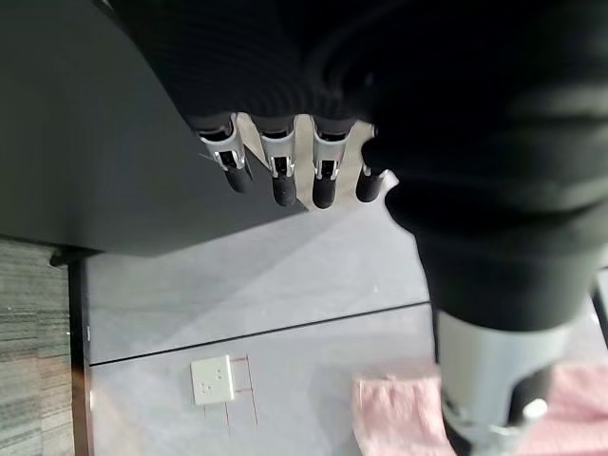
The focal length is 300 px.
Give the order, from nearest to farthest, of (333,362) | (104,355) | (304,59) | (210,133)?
(304,59)
(210,133)
(333,362)
(104,355)

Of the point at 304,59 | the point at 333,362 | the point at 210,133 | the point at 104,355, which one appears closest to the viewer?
the point at 304,59

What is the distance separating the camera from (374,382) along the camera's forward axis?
0.429 metres

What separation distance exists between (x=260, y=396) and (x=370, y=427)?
0.216 metres

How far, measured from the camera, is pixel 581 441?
1.191 feet

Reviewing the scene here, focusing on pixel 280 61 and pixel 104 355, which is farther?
pixel 104 355

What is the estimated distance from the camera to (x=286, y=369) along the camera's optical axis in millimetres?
536

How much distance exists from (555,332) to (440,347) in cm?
2.8

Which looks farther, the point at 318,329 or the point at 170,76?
the point at 318,329

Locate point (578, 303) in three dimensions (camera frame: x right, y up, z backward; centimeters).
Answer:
(5.8, -1.2, -6.4)

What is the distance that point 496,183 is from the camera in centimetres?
5.2

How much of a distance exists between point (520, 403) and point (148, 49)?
125 millimetres

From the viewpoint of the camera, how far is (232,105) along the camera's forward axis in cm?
8.1

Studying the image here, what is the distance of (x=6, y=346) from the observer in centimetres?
56.8

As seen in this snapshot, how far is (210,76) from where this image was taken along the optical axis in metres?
0.070

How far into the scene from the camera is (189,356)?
596 mm

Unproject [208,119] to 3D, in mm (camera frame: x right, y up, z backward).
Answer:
(-31, 39, -91)

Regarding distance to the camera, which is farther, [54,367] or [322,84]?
[54,367]

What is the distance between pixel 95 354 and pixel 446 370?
78.6cm

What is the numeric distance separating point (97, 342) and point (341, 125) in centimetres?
77.1

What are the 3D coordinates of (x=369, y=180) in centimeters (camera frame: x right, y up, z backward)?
(3.1, 3.5, -15.6)

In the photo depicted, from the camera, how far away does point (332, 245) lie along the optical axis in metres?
0.556

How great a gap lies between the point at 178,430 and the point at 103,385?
0.672 feet
